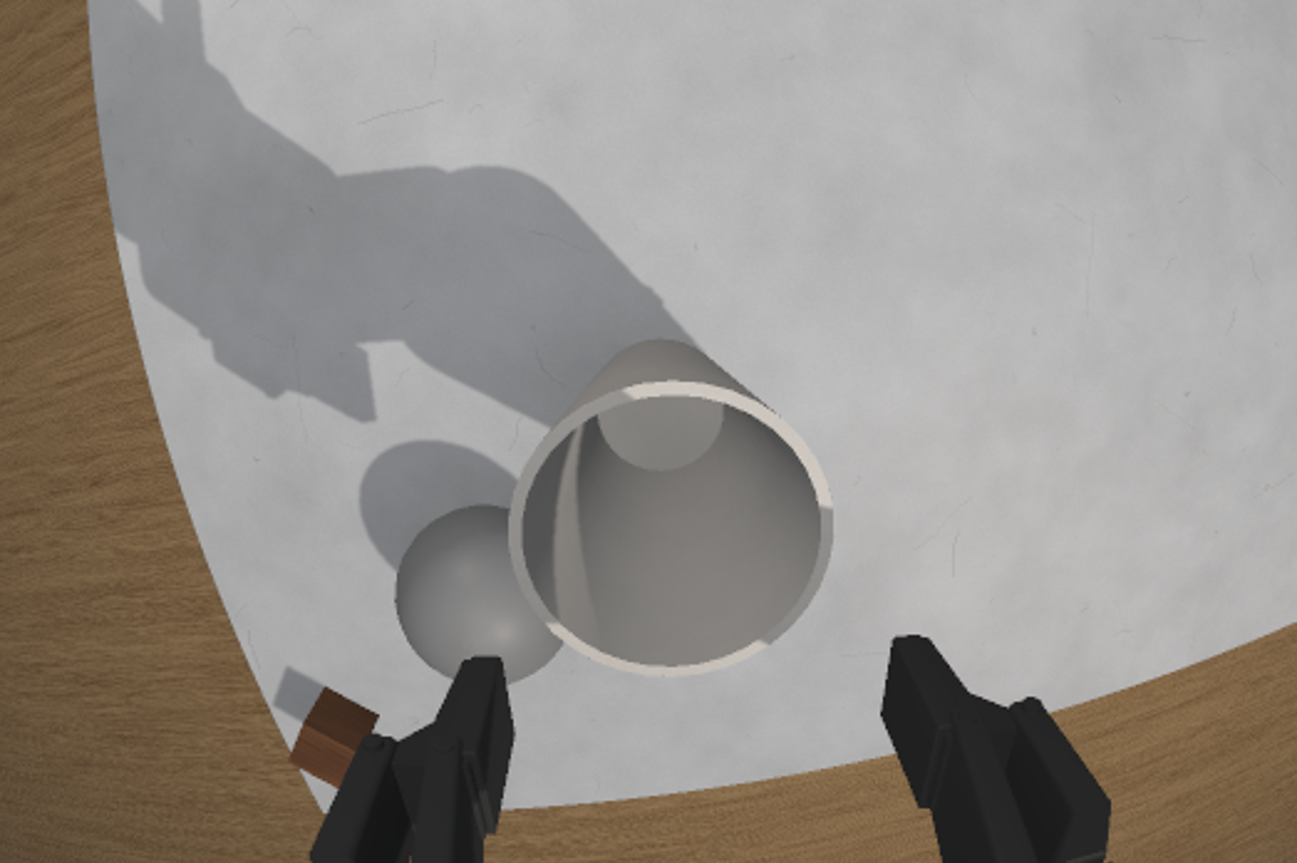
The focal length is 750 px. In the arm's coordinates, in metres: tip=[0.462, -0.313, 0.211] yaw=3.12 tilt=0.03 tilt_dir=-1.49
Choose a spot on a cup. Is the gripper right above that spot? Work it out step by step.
Cup: at (670, 517)
Where the gripper would land: (678, 504)
Gap right in the picture ≈ -0.003 m
Gap up in the picture ≈ 0.012 m
Picture right, in the arm's axes = (cos(yaw), sin(yaw)) = (cos(3.12), sin(3.12)) = (-1.000, 0.022)
Picture up, in the arm's axes = (-sin(yaw), cos(yaw)) = (-0.022, -1.000)
Move = gap right · picture right + gap up · picture up = -0.003 · (-1.000, 0.022) + 0.012 · (-0.022, -1.000) = (0.003, -0.012) m
Goal = tip + move = (0.462, -0.313) + (0.003, -0.012) = (0.465, -0.325) m
Distance to move = √(0.003² + (-0.012)²) = 0.012 m
Lined up (within 0.02 m)? 0.012 < 0.02, so yes
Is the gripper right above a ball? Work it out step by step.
Ball: at (469, 596)
Where the gripper would land: (678, 504)
Gap right in the picture ≈ -0.067 m
Gap up in the picture ≈ -0.003 m
Picture right, in the arm's axes = (cos(yaw), sin(yaw)) = (cos(3.12), sin(3.12)) = (-1.000, 0.022)
Picture up, in the arm's axes = (-sin(yaw), cos(yaw)) = (-0.022, -1.000)
Move = gap right · picture right + gap up · picture up = -0.067 · (-1.000, 0.022) + (-0.003) · (-0.022, -1.000) = (0.067, 0.002) m
Goal = tip + move = (0.462, -0.313) + (0.067, 0.002) = (0.529, -0.311) m
Distance to move = √(0.067² + 0.002²) = 0.067 m
Lined up (within 0.02 m)? 0.067 ≥ 0.02, so no
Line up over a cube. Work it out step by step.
Cube: at (331, 737)
Where the gripper would land: (678, 504)
Gap right in the picture ≈ -0.150 m
Gap up in the picture ≈ -0.094 m
Picture right, in the arm's axes = (cos(yaw), sin(yaw)) = (cos(3.12), sin(3.12)) = (-1.000, 0.022)
Picture up, in the arm's axes = (-sin(yaw), cos(yaw)) = (-0.022, -1.000)
Move = gap right · picture right + gap up · picture up = -0.150 · (-1.000, 0.022) + (-0.094) · (-0.022, -1.000) = (0.152, 0.091) m
Goal = tip + move = (0.462, -0.313) + (0.152, 0.091) = (0.614, -0.222) m
Distance to move = √(0.152² + 0.091²) = 0.177 m
Lined up before the move (within 0.02 m)? 0.177 ≥ 0.02, so no
